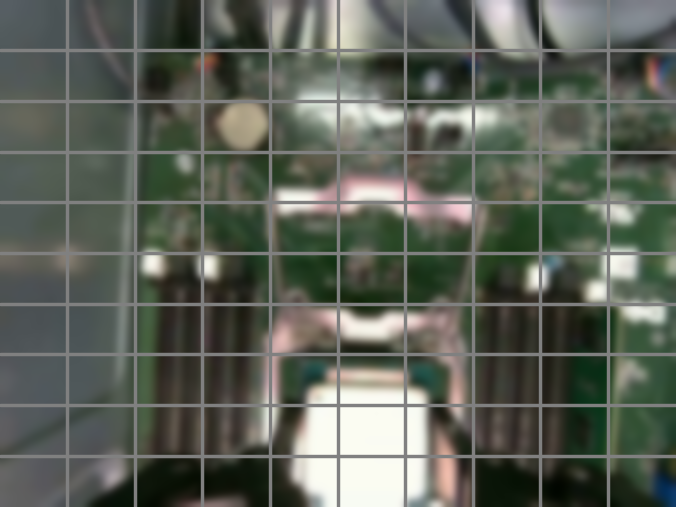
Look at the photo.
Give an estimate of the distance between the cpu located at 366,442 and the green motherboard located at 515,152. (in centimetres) 12.0cm
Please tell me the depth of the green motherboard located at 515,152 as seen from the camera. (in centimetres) 17.3cm
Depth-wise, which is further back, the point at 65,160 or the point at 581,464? the point at 65,160
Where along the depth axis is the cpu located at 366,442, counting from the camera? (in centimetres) 14.9cm
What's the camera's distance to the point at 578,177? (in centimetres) 17.1cm
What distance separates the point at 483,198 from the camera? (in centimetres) 17.3cm
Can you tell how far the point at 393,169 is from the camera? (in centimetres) 17.5cm
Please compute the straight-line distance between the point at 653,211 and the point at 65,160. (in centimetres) 20.5cm
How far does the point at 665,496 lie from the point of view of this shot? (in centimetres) 16.2cm
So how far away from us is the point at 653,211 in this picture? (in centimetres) 16.9cm
